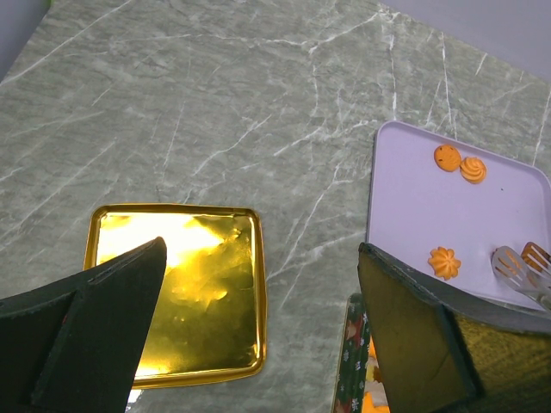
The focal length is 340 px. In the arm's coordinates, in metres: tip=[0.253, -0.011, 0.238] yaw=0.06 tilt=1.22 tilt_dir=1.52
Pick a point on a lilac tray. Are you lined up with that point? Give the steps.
Lilac tray: pixel (425, 208)
Where the gripper would land if lowered straight down: (209, 290)
Gap right in the picture: about 0.281 m
Gap up in the picture: about 0.116 m
Picture right, in the arm's axes = (cos(yaw), sin(yaw)) = (cos(0.06), sin(0.06)) = (0.998, 0.060)
Picture up, in the arm's axes = (-sin(yaw), cos(yaw)) = (-0.060, 0.998)
Move = gap right * picture right + gap up * picture up = 0.281 * (0.998, 0.060) + 0.116 * (-0.060, 0.998) = (0.273, 0.133) m
Target = tip + move = (0.253, -0.011) + (0.273, 0.133) = (0.526, 0.122) m
Distance to move = sqrt(0.273^2 + 0.133^2) = 0.304 m
Lined up (within 0.02 m)? 0.304 >= 0.02, so no
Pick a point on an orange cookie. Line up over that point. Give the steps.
Orange cookie: pixel (446, 155)
Where the gripper would land if lowered straight down: (209, 290)
Gap right in the picture: about 0.325 m
Gap up in the picture: about 0.200 m
Picture right, in the arm's axes = (cos(yaw), sin(yaw)) = (cos(0.06), sin(0.06)) = (0.998, 0.060)
Picture up, in the arm's axes = (-sin(yaw), cos(yaw)) = (-0.060, 0.998)
Move = gap right * picture right + gap up * picture up = 0.325 * (0.998, 0.060) + 0.200 * (-0.060, 0.998) = (0.312, 0.219) m
Target = tip + move = (0.253, -0.011) + (0.312, 0.219) = (0.565, 0.208) m
Distance to move = sqrt(0.312^2 + 0.219^2) = 0.381 m
Lined up before moving (within 0.02 m)? 0.381 >= 0.02, so no
